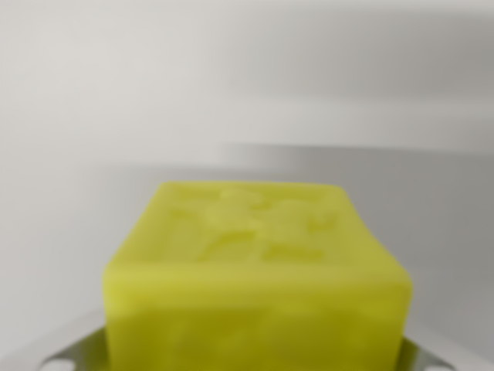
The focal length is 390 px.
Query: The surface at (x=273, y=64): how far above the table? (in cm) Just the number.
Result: 0.0
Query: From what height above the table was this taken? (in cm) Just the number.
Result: 16.9
